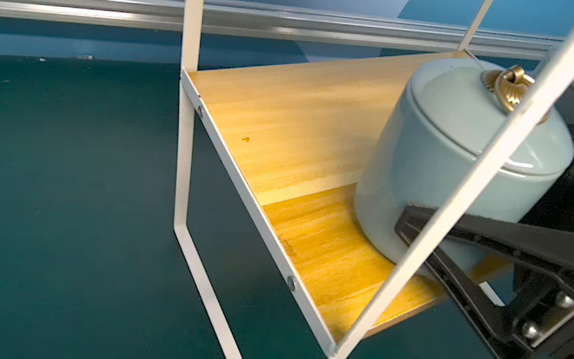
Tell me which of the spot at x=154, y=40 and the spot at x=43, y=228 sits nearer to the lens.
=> the spot at x=43, y=228
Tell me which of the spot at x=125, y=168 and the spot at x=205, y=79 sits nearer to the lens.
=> the spot at x=205, y=79
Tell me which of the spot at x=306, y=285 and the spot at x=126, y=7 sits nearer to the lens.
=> the spot at x=306, y=285
